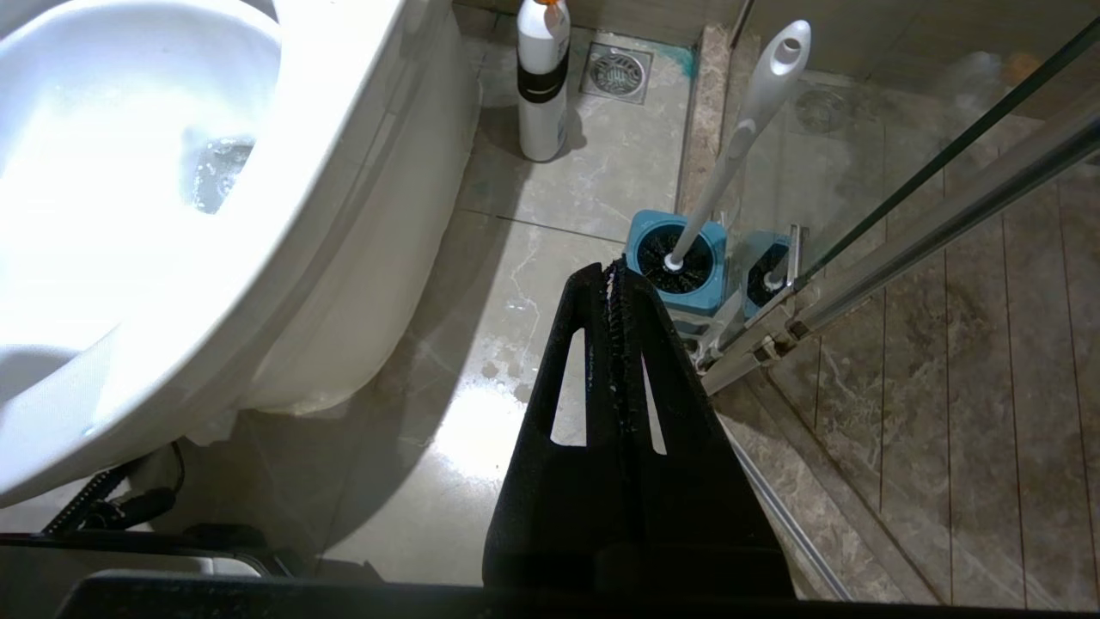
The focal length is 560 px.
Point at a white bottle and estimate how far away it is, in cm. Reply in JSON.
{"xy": [540, 35], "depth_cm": 59.2}
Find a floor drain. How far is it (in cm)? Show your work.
Pixel: (616, 71)
Edge pixels: (587, 66), (647, 79)
Size in the image = √((647 − 587)² + (79 − 66)²) = 61 px
Real size ≈ 9.5 cm
Depth = focal length × real size / size in the image = 560 × 9.5 / 61 = 87.2 cm
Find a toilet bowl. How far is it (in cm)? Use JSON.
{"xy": [238, 136], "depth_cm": 54.2}
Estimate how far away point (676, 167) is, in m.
0.810
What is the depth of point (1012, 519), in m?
0.643
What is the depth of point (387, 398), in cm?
68.9
